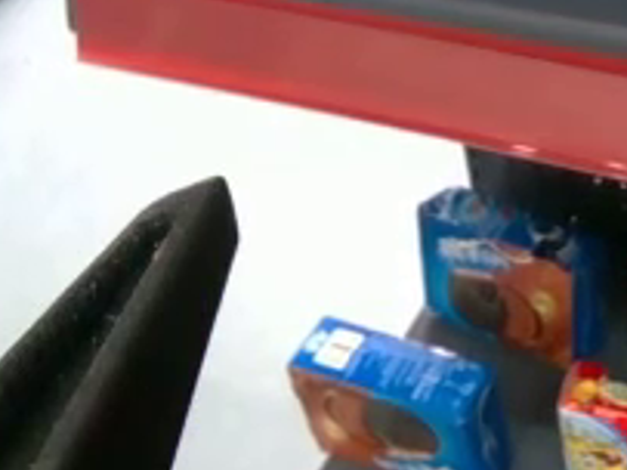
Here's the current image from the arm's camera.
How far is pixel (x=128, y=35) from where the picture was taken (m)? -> Approx. 0.421 m.
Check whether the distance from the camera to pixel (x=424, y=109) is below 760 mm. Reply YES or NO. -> YES.
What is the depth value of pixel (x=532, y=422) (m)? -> Approx. 0.668 m.
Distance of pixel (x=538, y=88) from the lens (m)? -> Approx. 0.325 m.
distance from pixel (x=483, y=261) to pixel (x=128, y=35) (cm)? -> Approx. 33.4 cm.
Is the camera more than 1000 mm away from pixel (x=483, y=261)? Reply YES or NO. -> NO.
